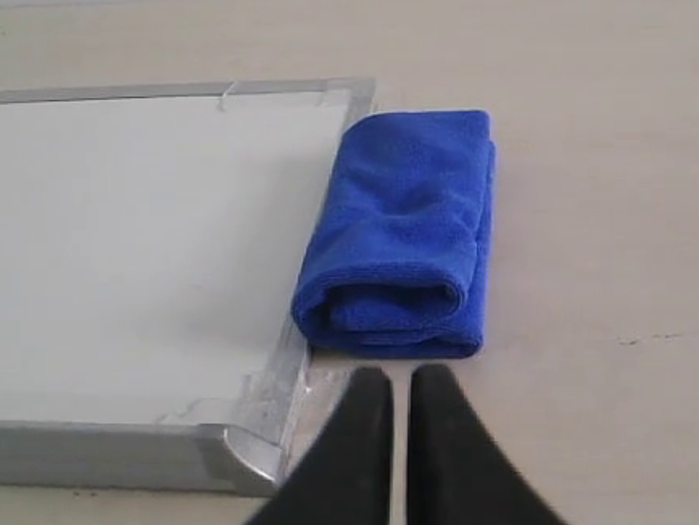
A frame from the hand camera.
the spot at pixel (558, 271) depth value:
371 millimetres
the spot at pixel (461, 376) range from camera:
334 millimetres
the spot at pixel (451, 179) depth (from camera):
386 millimetres
